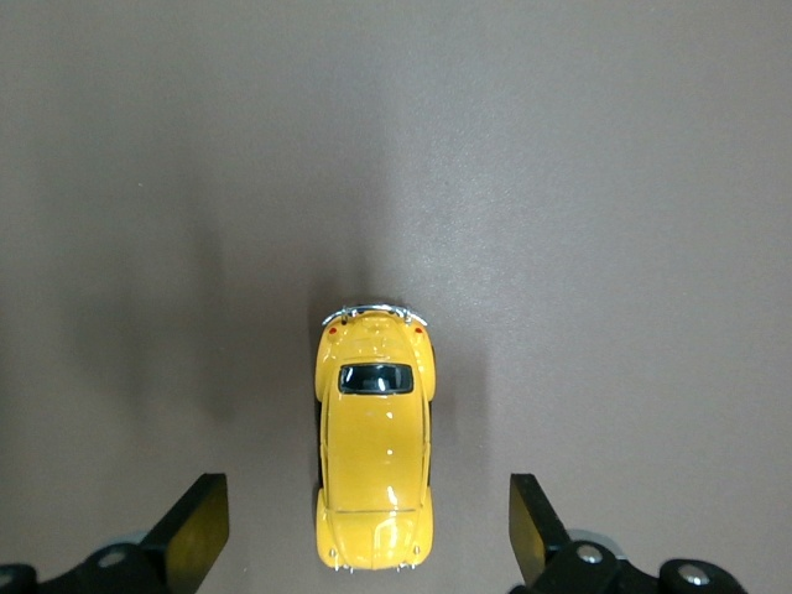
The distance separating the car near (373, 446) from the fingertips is 1.3 cm.
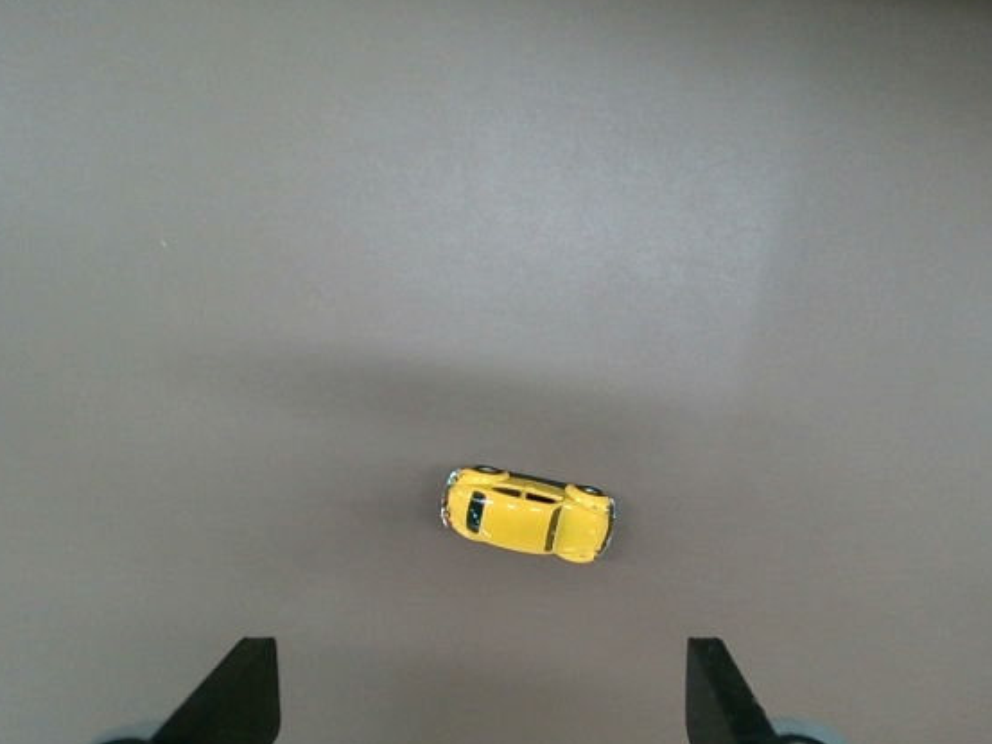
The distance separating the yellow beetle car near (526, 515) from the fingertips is 26.3 cm.
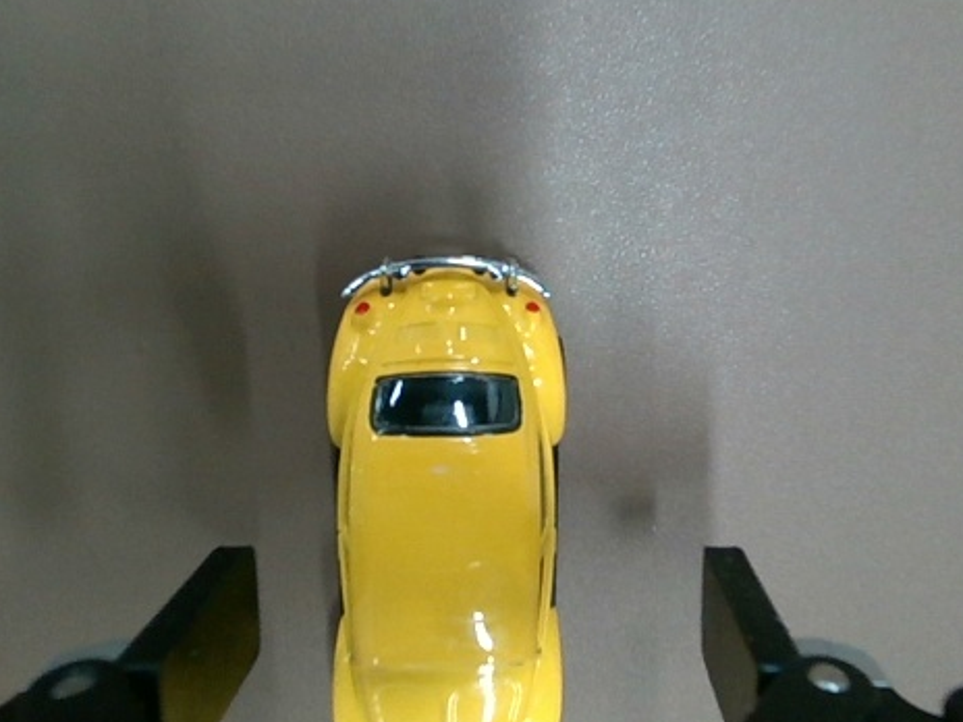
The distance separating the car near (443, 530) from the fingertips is 3.2 cm.
